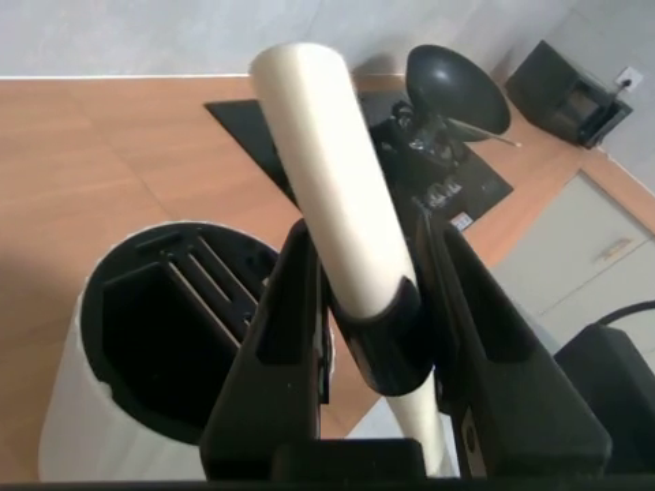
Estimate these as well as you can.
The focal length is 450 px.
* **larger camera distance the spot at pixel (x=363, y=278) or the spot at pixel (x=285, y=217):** the spot at pixel (x=285, y=217)
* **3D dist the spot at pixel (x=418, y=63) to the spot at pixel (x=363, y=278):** 978 millimeters
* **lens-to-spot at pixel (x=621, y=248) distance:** 1542 millimeters
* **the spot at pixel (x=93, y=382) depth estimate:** 202 millimeters
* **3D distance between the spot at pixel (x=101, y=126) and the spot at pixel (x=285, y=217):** 269 millimeters
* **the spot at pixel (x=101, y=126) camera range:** 581 millimeters
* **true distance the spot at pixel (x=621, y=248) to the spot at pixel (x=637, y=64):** 723 millimeters
